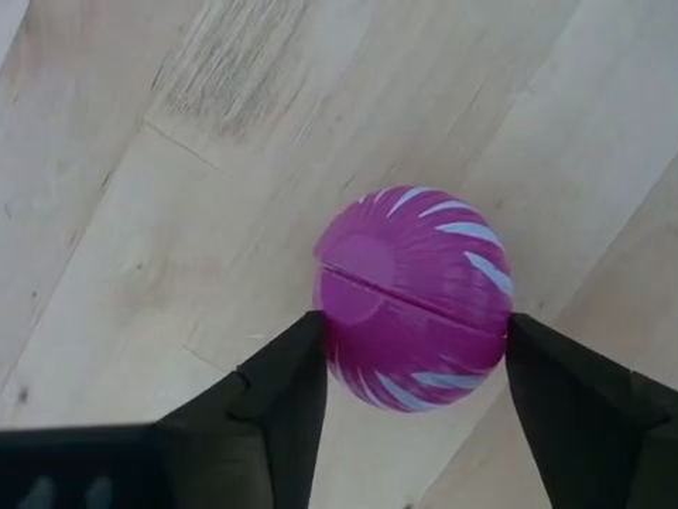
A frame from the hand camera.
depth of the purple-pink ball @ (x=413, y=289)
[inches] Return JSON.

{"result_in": 3.8}

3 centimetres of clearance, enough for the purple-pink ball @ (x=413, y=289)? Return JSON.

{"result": false}

